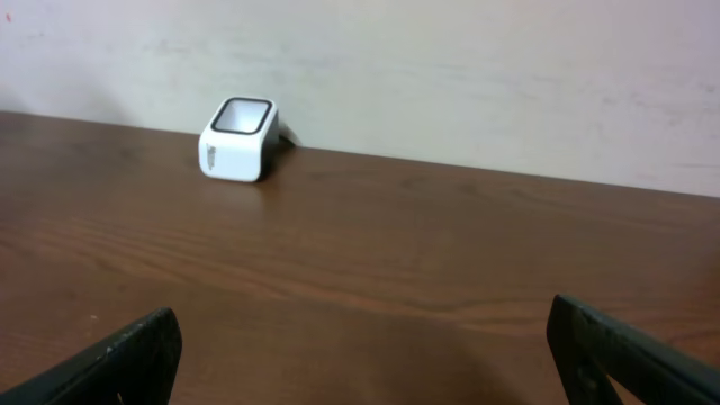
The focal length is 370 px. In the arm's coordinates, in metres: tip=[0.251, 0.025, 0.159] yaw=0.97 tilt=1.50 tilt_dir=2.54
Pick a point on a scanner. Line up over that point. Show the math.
Scanner: at (239, 140)
Going straight down, the gripper lands: below the image
Error right in the image ≈ -0.149 m
Error up in the image ≈ 0.384 m
Image right, in the arm's axes = (cos(yaw), sin(yaw)) = (cos(0.97), sin(0.97)) = (0.565, 0.825)
Image up, in the arm's axes = (-sin(yaw), cos(yaw)) = (-0.825, 0.565)
Move = error right × image right + error up × image up = -0.149 × (0.565, 0.825) + 0.384 × (-0.825, 0.565) = (-0.401, 0.094) m
New position = tip + move = (0.251, 0.025) + (-0.401, 0.094) = (-0.150, 0.119) m
Distance to move = √((-0.401)² + 0.094²) = 0.412 m
Already lined up (within 0.02 m)? 0.412 ≥ 0.02, so no
